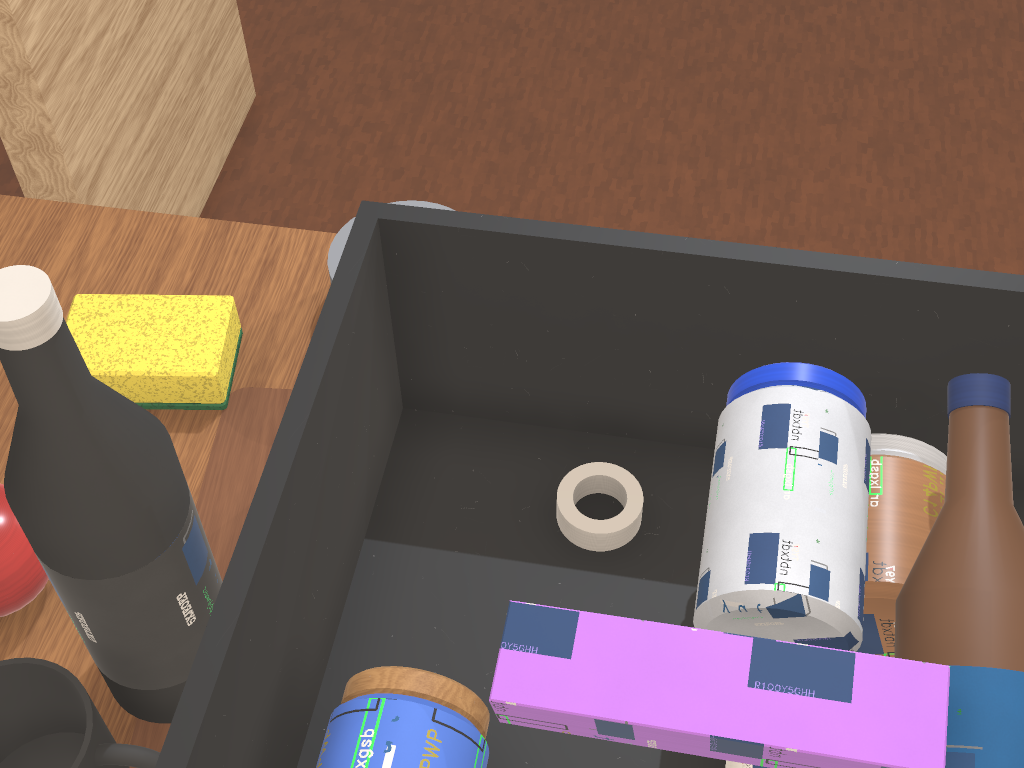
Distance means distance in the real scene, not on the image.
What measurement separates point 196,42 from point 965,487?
5.608ft

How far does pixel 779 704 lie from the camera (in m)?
0.57

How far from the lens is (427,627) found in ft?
2.51

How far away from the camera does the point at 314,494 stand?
0.68m

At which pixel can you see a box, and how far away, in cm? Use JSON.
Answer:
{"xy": [717, 692], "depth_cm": 57.6}

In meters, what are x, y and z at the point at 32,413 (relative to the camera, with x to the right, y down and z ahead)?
(-0.198, 0.012, 0.559)

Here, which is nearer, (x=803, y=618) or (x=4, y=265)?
(x=803, y=618)

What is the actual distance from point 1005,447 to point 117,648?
1.468 ft

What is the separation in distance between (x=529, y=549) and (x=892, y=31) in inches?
77.41

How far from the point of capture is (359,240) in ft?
2.38

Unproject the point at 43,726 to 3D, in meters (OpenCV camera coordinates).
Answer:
(-0.249, 0.182, 0.718)

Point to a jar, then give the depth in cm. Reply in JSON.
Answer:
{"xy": [406, 723], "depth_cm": 64.0}

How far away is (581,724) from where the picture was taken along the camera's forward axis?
593mm

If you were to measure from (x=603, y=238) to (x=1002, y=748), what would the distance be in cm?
31.8

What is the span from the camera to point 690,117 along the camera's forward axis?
7.673ft

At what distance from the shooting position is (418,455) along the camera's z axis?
0.84 meters

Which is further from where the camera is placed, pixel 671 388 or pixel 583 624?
pixel 671 388

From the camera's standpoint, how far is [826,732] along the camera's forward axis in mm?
563

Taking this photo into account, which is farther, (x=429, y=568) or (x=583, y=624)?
(x=429, y=568)
